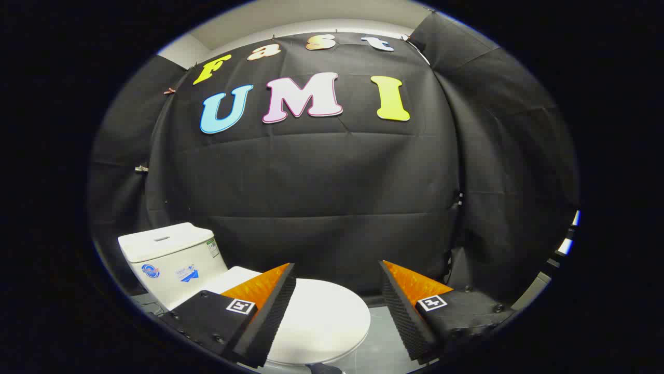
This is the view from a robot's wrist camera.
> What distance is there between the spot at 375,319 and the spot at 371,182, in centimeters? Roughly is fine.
73 cm
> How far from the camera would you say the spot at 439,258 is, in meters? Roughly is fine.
0.69 m
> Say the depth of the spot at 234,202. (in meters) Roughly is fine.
0.64 m
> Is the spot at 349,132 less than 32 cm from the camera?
No
